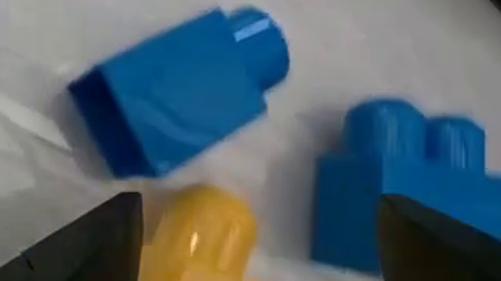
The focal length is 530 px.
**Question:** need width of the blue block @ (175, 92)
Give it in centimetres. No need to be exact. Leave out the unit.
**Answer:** 3

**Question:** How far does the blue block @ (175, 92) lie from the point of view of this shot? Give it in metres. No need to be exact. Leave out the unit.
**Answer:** 0.13

